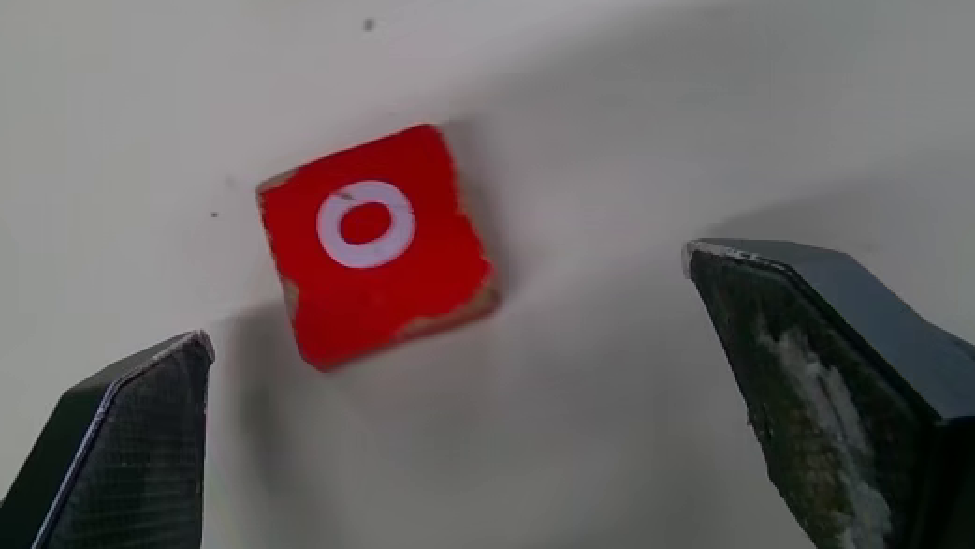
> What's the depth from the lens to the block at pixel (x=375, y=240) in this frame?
around 0.108 m
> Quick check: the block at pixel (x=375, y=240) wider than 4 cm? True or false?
false
